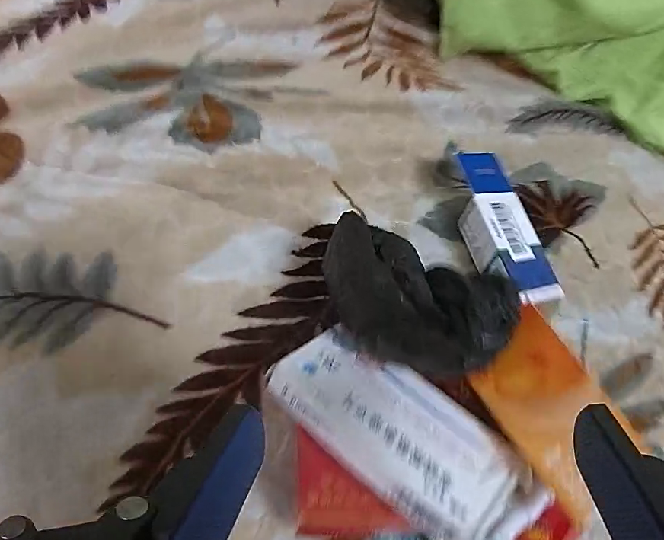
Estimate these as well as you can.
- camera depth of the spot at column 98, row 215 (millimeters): 243
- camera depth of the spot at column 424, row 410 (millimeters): 193
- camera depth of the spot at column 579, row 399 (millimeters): 174
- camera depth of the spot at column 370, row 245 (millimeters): 204
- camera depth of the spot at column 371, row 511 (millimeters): 172
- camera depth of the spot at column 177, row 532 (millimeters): 71
